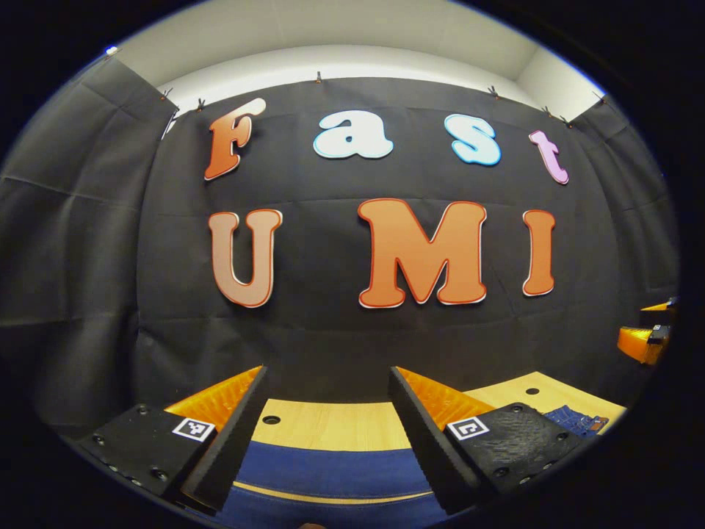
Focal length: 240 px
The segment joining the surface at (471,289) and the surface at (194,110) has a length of 53 inches.
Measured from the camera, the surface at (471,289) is 24 inches away.
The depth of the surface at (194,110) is 25 inches.
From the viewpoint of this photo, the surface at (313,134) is 26 inches away.
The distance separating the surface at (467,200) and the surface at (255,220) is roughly 25 inches.
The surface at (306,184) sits 26 inches from the camera.
